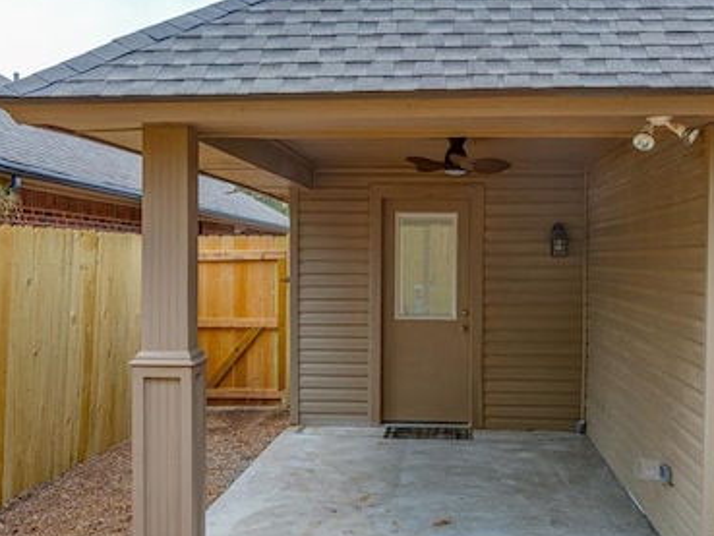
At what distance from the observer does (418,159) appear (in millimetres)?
6743

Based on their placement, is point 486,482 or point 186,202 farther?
point 486,482

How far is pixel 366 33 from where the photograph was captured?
412 cm

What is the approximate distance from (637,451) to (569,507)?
0.56 m

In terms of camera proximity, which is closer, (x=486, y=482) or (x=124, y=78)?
(x=124, y=78)

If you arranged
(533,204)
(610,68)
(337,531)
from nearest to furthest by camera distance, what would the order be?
(610,68)
(337,531)
(533,204)

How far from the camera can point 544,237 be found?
771 cm

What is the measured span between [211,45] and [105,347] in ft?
12.3

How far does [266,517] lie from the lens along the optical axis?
5.16 m

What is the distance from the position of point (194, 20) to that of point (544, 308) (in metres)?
4.45

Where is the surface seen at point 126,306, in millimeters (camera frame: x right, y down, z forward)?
(-1992, 345, 7644)

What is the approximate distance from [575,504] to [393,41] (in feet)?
10.3

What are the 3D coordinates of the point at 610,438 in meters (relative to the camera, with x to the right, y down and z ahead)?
(1.91, 1.28, 6.31)

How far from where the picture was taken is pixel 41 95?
3.78 meters

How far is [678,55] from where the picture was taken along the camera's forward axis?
370 centimetres

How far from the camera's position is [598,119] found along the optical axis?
3.82 m

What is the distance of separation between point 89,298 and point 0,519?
2.00 metres

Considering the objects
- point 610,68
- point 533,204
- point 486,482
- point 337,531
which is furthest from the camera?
point 533,204

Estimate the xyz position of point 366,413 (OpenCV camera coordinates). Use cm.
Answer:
(9, 134, 792)

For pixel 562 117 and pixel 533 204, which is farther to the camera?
pixel 533 204

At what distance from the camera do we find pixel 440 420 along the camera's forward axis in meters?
7.89

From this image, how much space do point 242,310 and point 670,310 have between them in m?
5.95

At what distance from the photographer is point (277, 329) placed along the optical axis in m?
9.63
